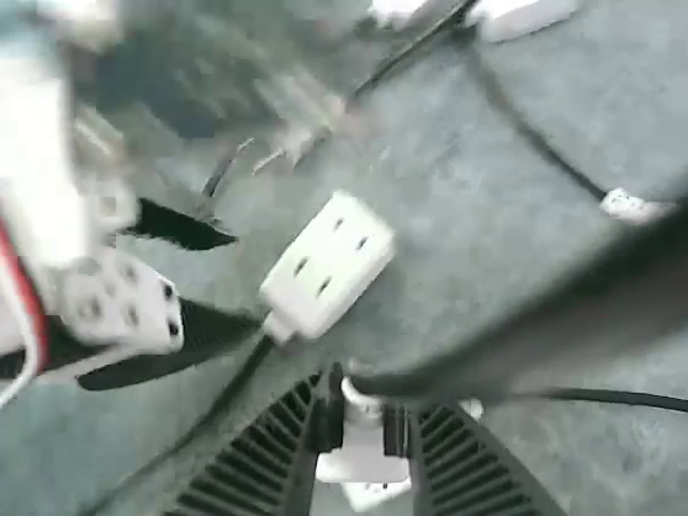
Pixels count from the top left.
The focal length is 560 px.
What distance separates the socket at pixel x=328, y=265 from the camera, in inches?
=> ~8.6 in
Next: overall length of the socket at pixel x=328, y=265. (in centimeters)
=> ~6.5 cm
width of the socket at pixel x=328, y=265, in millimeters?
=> ~34 mm
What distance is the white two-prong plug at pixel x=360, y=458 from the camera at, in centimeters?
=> ~12.6 cm
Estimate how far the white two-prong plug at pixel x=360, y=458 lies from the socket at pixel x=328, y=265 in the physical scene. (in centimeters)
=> ~10.5 cm
